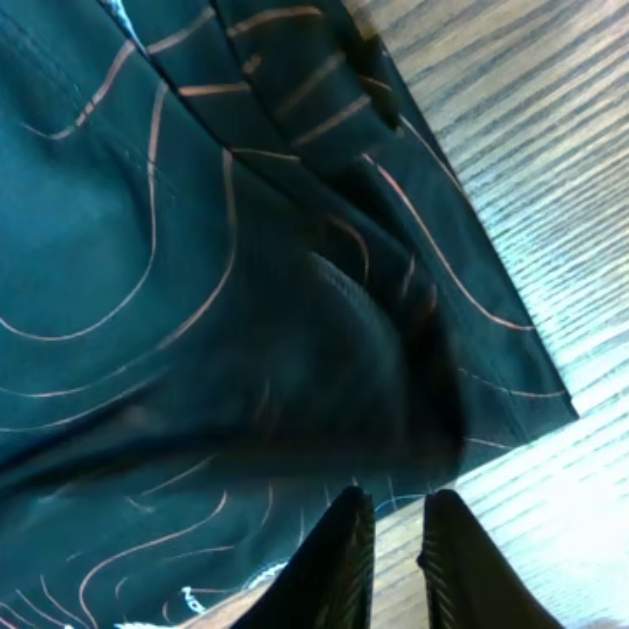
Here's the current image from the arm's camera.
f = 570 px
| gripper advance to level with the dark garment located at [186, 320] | 64 mm |
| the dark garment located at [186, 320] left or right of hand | left |
